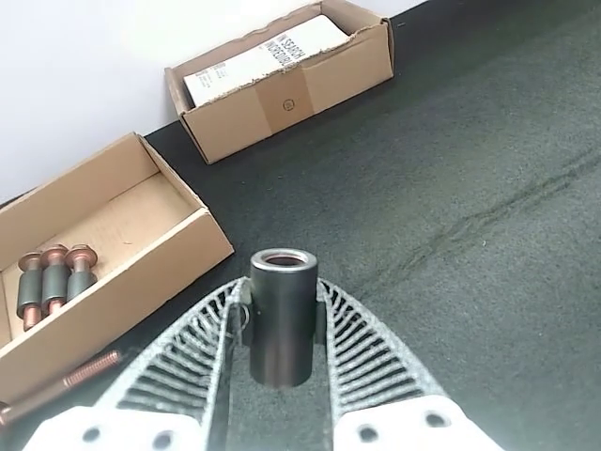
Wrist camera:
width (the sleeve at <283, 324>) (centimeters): 1.9
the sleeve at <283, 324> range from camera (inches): 4.7
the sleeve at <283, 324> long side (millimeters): 41
